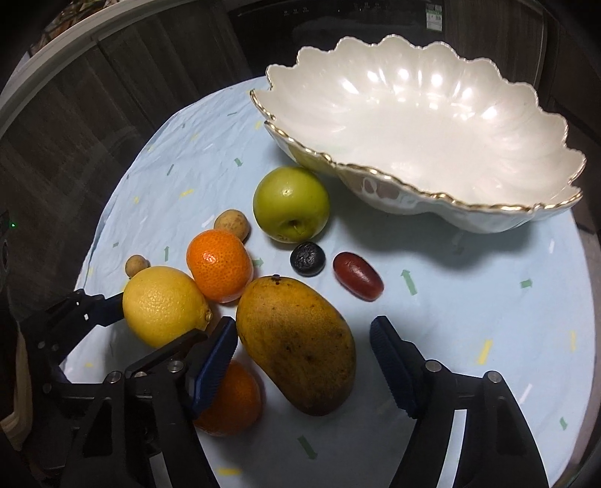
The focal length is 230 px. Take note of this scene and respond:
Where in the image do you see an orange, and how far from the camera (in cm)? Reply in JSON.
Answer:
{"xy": [219, 264], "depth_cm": 12.1}

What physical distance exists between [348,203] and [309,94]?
13.2 cm

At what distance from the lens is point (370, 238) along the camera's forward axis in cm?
14.5

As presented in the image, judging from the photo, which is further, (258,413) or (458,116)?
(458,116)

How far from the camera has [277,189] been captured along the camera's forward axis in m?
0.125

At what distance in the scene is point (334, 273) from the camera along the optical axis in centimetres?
14.2

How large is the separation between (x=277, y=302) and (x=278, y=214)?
50mm

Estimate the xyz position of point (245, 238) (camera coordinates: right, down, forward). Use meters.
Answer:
(-0.043, -0.015, 0.167)

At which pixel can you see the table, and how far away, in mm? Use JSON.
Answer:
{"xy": [470, 300], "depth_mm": 112}

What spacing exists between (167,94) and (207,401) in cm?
59.8

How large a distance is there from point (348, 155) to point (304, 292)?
0.119 metres

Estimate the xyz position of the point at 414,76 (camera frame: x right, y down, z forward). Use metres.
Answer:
(0.136, -0.224, 0.194)

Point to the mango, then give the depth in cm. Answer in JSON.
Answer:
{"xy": [296, 345], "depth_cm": 9.6}

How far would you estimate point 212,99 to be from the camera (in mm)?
307

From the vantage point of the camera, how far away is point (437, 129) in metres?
0.168

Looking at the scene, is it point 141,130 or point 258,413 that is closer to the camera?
point 258,413

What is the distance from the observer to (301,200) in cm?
12.3

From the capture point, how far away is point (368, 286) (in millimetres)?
122

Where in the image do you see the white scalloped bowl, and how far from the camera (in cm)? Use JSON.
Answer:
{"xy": [412, 131], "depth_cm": 17.2}

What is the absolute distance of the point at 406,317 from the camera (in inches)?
4.70

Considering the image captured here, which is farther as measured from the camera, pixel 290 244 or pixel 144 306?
pixel 290 244
